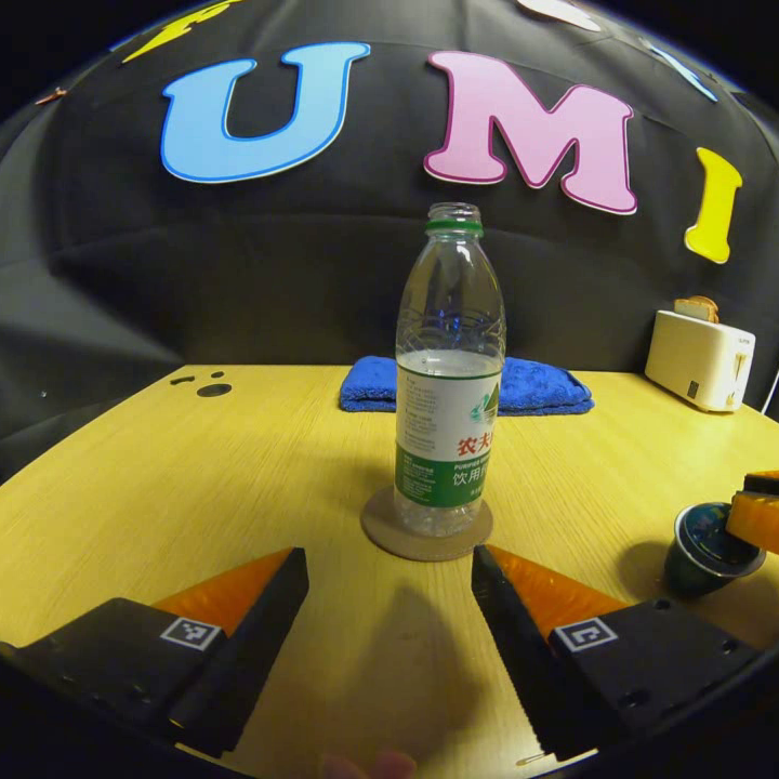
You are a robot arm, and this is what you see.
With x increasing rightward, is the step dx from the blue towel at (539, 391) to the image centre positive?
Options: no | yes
no
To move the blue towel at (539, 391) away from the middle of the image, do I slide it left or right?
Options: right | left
right
